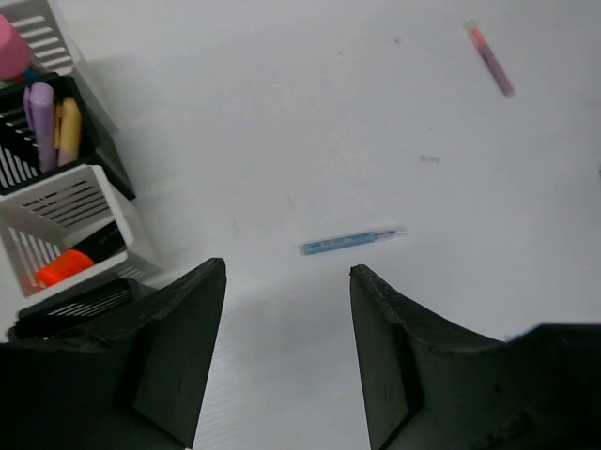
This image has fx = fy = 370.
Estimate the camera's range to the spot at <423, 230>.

413 mm

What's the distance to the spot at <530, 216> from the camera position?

435 mm

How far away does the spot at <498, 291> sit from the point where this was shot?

406 mm

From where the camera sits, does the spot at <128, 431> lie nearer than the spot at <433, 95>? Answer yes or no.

yes

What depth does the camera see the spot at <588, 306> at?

415 mm

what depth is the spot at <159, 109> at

408 mm

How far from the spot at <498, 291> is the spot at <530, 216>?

104 mm

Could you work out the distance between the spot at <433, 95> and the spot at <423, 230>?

179 mm

